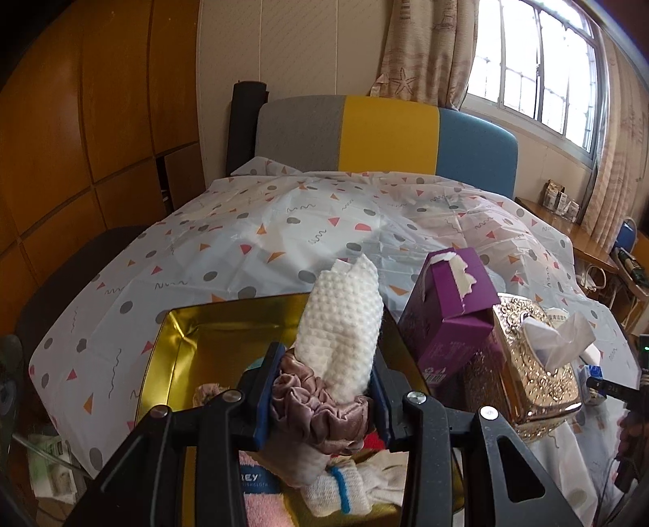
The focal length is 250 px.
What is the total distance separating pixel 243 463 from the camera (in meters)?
0.158

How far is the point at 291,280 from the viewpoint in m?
0.397

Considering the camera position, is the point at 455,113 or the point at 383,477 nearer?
the point at 383,477

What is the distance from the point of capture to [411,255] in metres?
0.474

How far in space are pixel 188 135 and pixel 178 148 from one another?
0.387 ft

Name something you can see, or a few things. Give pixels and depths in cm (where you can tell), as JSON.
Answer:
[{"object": "purple tissue box", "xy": [446, 308], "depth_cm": 19.6}, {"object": "ornate gold tissue box", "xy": [531, 365]}, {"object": "gold tray", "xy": [179, 324], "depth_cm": 29.3}, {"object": "mauve satin scrunchie", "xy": [321, 405], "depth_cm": 8.3}, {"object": "white dotted cloth", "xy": [345, 324], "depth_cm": 10.3}, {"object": "pink towel", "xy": [260, 495]}]

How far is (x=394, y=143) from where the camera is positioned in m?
0.817

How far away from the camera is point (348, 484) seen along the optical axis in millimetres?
141

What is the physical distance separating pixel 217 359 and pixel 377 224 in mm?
451

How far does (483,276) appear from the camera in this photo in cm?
20.4

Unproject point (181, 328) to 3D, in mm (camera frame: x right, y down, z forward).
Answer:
(-192, 61, 299)

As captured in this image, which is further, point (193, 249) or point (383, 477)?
point (193, 249)

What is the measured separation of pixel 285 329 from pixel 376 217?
38.2 cm

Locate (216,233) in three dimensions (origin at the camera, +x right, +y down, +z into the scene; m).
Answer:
(-0.227, -0.107, 0.495)

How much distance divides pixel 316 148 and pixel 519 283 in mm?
845

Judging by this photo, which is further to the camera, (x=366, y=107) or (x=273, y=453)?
(x=366, y=107)

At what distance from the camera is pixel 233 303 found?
30.1cm

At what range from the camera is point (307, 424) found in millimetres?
78
